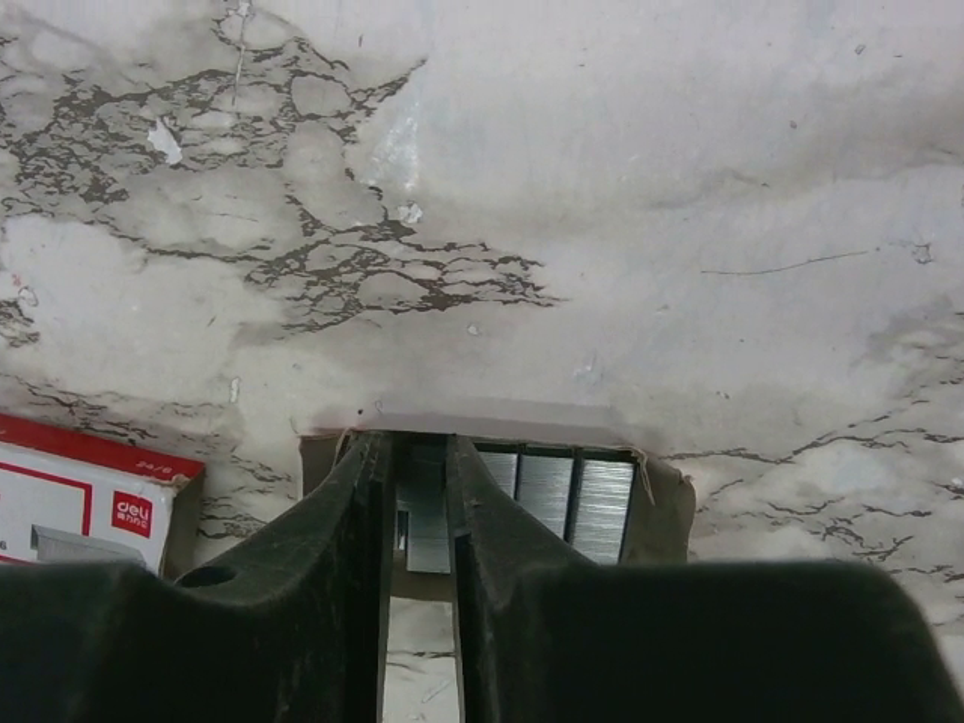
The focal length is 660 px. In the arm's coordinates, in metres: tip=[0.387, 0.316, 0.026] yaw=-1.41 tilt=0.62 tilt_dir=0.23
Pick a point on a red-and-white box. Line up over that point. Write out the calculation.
Red-and-white box: at (5, 488)
Spot straight below the gripper: (422, 437)
Gap right in the picture ~ -0.095 m
Gap up in the picture ~ -0.008 m
Picture right, in the arm's axes = (cos(yaw), sin(yaw)) = (cos(-1.41), sin(-1.41)) = (0.160, -0.987)
Picture up, in the arm's axes = (-sin(yaw), cos(yaw)) = (0.987, 0.160)
Move = gap right * picture right + gap up * picture up = -0.095 * (0.160, -0.987) + (-0.008) * (0.987, 0.160) = (-0.023, 0.092) m
New position = tip + move = (0.387, 0.316) + (-0.023, 0.092) = (0.364, 0.408) m
Length of the move = sqrt((-0.023)**2 + 0.092**2) = 0.095 m
Lined up already (within 0.02 m)? 0.095 >= 0.02, so no
